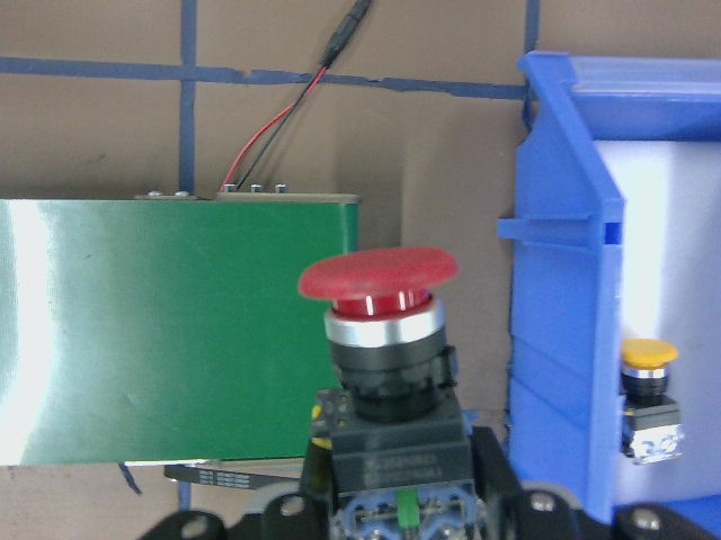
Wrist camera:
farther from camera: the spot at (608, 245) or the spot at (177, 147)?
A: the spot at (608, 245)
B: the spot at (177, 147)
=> B
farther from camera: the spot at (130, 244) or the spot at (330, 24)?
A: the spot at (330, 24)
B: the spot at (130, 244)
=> A
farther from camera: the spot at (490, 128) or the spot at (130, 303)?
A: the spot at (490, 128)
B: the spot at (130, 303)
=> A
